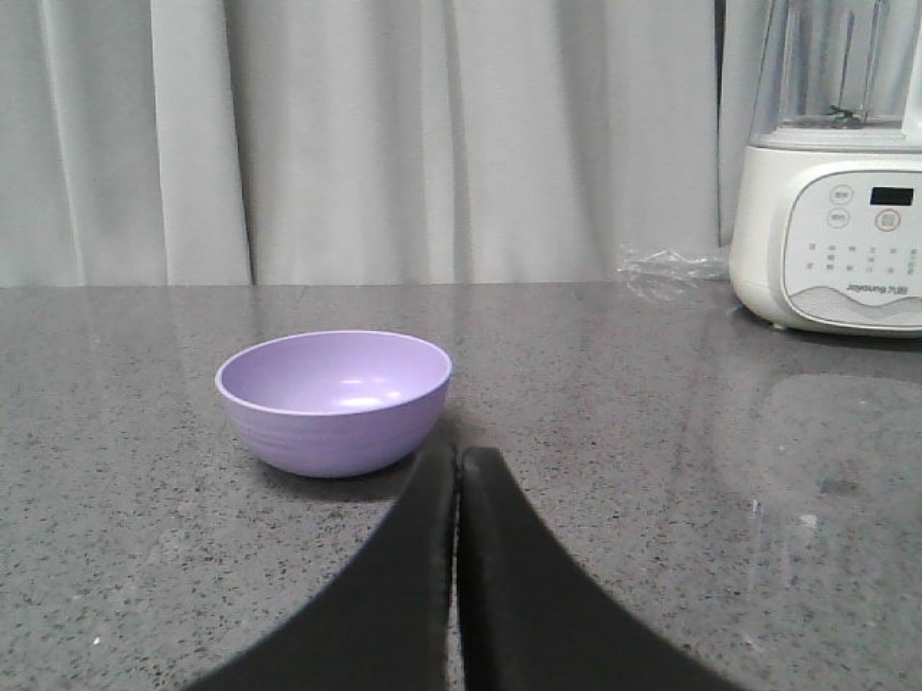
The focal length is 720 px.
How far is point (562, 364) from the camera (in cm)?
58.5
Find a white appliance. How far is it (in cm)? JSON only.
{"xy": [827, 233], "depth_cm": 59.8}
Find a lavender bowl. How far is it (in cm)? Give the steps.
Position in the image: (334, 431)
Edges: (222, 404), (442, 404)
Size in the image = 442 − 222 = 220 px
Actual size ≈ 11.7 cm
Depth = focal length × actual size / size in the image = 720 × 11.7 / 220 = 38.3 cm
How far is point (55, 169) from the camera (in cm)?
80.2
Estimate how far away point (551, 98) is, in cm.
79.5
